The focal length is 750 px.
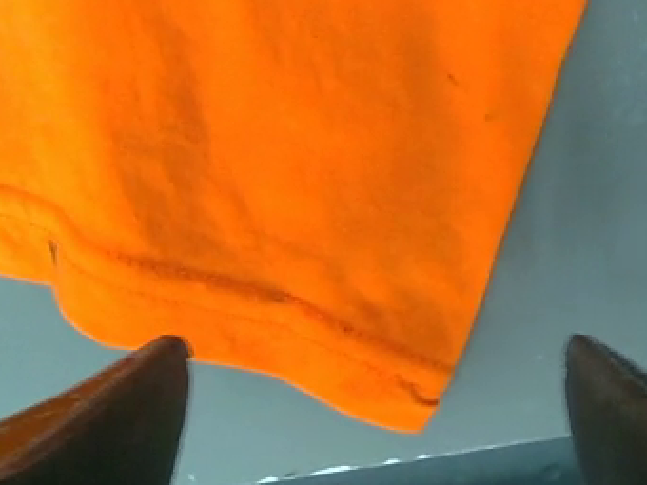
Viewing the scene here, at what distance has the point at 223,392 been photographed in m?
0.191

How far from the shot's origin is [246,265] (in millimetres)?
169

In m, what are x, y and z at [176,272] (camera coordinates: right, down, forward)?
(-0.033, 0.007, 0.172)

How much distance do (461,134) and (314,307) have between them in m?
0.052

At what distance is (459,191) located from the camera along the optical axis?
0.507 feet

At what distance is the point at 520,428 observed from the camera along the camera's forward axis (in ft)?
0.582

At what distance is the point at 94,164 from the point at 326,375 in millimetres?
70

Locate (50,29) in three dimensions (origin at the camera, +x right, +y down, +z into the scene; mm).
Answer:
(-55, -43, 157)

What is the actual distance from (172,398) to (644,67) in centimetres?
10.9

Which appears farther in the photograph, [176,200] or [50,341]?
[50,341]

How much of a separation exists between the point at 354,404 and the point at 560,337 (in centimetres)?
5.1

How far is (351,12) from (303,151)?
1.19 inches

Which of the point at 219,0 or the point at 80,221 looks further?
the point at 80,221

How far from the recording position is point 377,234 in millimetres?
162

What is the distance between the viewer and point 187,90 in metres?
0.157

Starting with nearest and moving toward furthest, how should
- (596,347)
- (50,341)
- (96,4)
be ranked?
1. (596,347)
2. (96,4)
3. (50,341)

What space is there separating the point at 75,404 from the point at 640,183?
4.45 inches

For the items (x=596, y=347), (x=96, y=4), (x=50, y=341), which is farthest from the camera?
(x=50, y=341)

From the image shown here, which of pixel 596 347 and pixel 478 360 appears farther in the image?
pixel 478 360

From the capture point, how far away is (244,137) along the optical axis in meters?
0.159

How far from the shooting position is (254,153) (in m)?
0.160

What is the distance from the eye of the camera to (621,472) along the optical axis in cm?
10.9

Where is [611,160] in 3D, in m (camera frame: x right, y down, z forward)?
(0.059, -0.017, 0.147)
